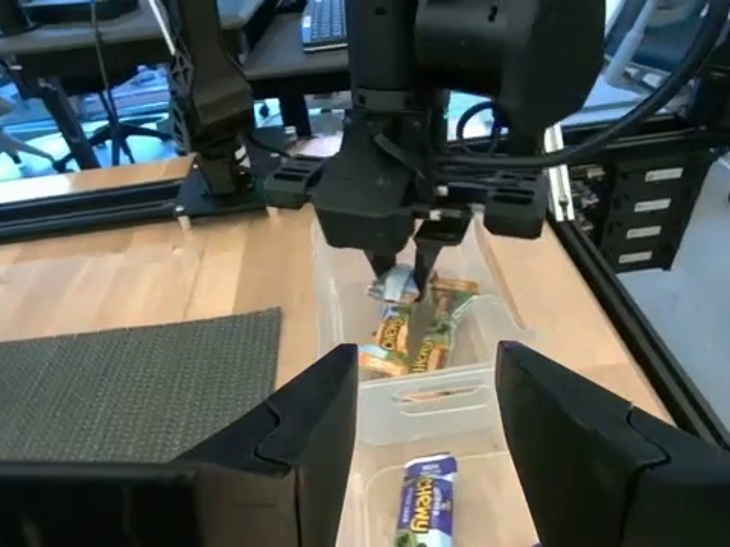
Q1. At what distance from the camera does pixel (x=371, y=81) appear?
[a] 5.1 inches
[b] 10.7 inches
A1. [b] 10.7 inches

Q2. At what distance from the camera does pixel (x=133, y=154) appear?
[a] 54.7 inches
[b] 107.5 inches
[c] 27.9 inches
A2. [b] 107.5 inches

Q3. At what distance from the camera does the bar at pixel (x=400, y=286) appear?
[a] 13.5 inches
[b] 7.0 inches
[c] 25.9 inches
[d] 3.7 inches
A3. [a] 13.5 inches

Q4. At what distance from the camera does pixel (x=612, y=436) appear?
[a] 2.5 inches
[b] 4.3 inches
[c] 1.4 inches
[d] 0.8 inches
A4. [a] 2.5 inches

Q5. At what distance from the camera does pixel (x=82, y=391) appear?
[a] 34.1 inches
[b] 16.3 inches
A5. [b] 16.3 inches

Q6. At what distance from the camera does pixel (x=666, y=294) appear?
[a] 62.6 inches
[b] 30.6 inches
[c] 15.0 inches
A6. [a] 62.6 inches

